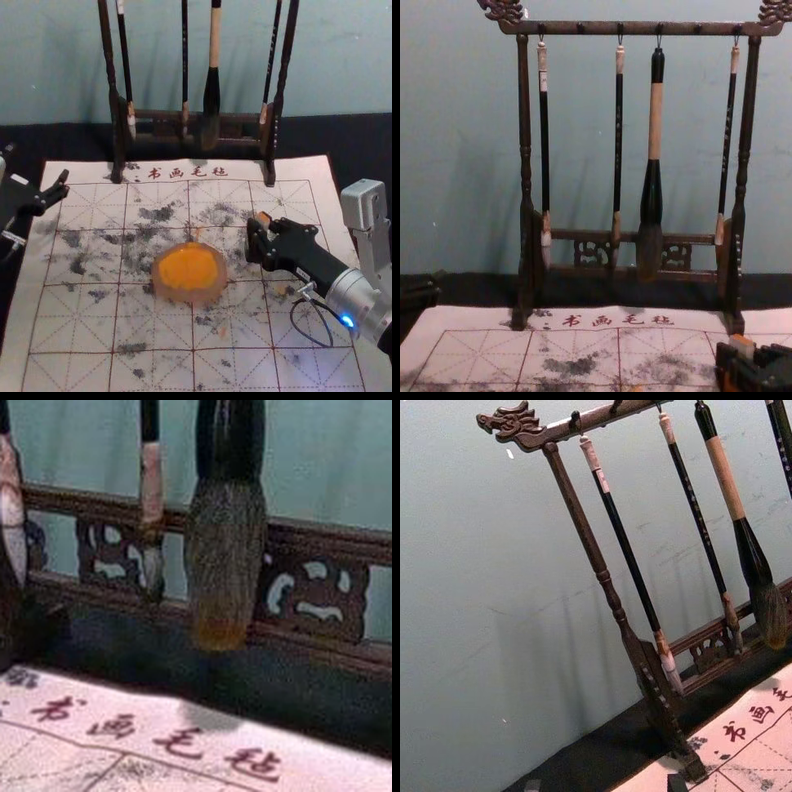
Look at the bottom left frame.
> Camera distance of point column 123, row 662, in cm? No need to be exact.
43 cm
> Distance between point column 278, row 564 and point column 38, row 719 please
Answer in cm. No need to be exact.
14 cm
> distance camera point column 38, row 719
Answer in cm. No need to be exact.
38 cm
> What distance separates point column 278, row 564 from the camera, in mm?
329 mm
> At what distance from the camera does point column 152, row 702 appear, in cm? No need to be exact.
39 cm
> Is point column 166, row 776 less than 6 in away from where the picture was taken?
no
